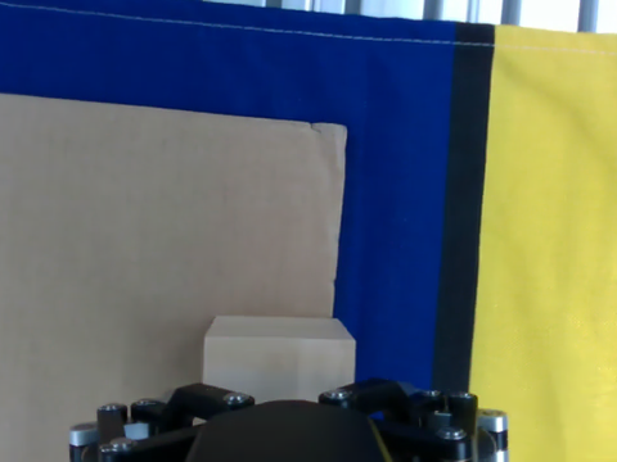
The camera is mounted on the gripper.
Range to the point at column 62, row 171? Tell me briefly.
The estimated depth of the point at column 62, row 171 from the camera is 282 millimeters.
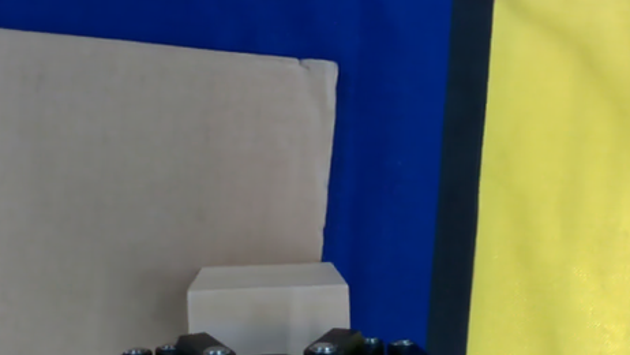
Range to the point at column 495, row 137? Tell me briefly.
The estimated depth of the point at column 495, row 137 from the camera is 296 millimeters.
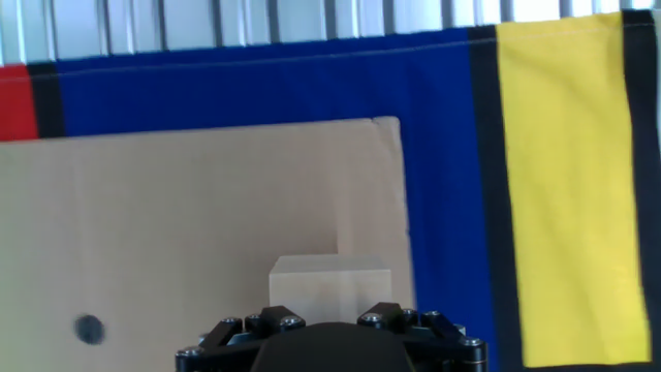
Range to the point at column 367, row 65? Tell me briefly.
The estimated depth of the point at column 367, row 65 from the camera is 320 millimeters.
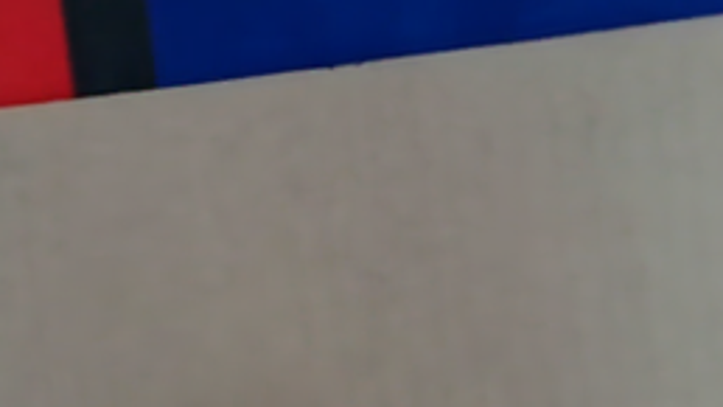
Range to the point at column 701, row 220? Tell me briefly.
The estimated depth of the point at column 701, row 220 from the camera is 302 millimeters.
